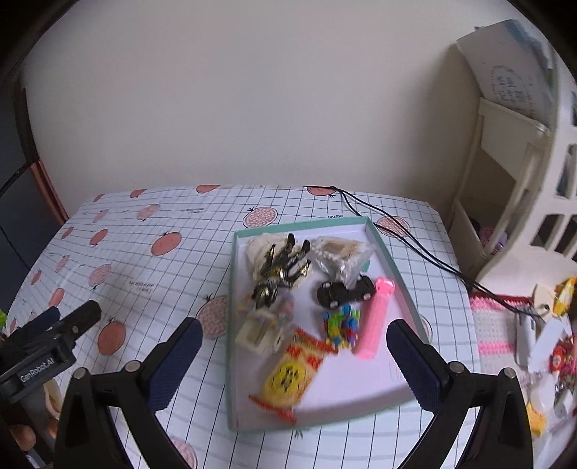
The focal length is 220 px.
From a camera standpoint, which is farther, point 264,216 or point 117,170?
point 117,170

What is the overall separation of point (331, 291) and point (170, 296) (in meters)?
0.244

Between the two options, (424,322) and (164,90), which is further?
(164,90)

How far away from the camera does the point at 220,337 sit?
0.853ft

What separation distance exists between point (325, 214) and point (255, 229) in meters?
0.144

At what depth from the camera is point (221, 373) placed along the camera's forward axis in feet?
0.746

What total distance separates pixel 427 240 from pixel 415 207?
10.3 cm

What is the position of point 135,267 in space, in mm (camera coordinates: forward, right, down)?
(352, -303, 26)

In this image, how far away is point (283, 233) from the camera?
36.3 centimetres

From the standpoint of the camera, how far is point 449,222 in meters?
0.483

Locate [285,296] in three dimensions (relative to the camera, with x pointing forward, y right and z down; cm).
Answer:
(25.9, -0.9, 5.0)

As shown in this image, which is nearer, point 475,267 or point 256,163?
point 475,267

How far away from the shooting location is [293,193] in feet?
1.554

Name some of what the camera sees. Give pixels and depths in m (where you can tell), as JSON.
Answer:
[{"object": "black cable", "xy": [408, 235]}, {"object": "yellow snack packet", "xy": [292, 375], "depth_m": 0.200}, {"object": "teal-rimmed tray", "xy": [396, 312], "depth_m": 0.267}, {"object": "small white pack", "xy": [257, 332], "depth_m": 0.234}, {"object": "black toy car", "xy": [344, 290], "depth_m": 0.266}, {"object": "pink crocheted mat", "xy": [493, 325]}]

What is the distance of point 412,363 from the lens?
7.4cm

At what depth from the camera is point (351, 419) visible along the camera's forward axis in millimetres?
182

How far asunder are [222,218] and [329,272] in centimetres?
25.9

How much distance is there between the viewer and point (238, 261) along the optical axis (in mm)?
345
